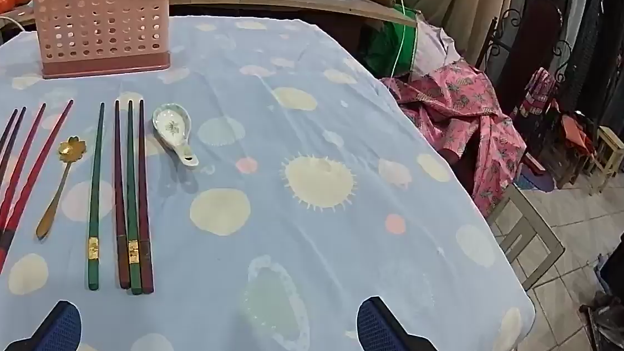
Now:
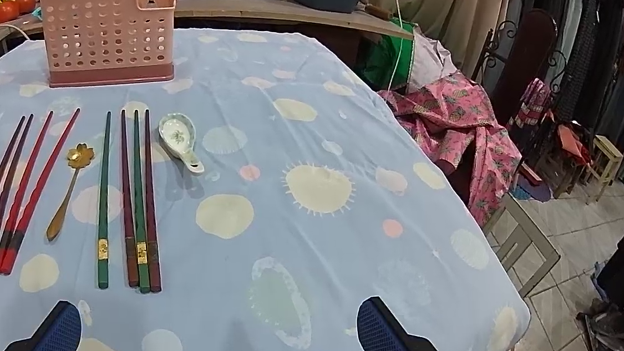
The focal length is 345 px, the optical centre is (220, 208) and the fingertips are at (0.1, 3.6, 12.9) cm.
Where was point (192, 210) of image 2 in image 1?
[186, 206]
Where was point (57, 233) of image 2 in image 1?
[47, 232]
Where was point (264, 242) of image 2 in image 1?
[261, 240]
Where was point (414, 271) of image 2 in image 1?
[417, 270]
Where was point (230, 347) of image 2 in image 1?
out of view
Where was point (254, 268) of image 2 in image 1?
[251, 267]
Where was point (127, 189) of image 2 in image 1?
[120, 184]
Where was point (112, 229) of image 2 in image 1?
[103, 227]
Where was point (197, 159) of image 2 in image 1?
[191, 152]
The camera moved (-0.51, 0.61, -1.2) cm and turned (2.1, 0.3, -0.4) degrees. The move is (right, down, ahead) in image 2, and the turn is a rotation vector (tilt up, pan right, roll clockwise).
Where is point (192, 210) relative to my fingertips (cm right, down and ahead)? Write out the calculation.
Same point in image 1: (186, 206)
Lens distortion: small
Without the rotation = (186, 206) rotated by (-2.1, -0.3, 0.4) degrees = (184, 218)
Parallax in x = 184 - 192 = -8 px, too small to triangulate
Estimated depth ≈ 27.8 cm
Right of the camera = (x - centre x) * depth / focal length = (192 - 220) * 27.8 / 345 = -2.3 cm
Down from the camera = (y - centre y) * depth / focal length = (210 - 208) * 27.8 / 345 = 0.2 cm
From the fingertips = (right, down, depth) - fingertips = (-2.3, 0.2, 27.8) - (0.1, 3.6, 12.9) = (-2.4, -3.4, 14.9) cm
Would the fingertips close on that exact spot? no
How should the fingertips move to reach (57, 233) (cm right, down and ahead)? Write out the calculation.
Same point in image 1: (47, 232)
Lens distortion: too large to triangulate
Estimated depth ≈ 24.9 cm
Right of the camera ≈ -12.8 cm
Down from the camera ≈ 2.0 cm
From the fingertips = (right, down, depth) - fingertips = (-12.8, 2.0, 24.9) - (0.1, 3.6, 12.9) = (-12.9, -1.6, 12.0) cm
Would the fingertips close on that exact spot? no
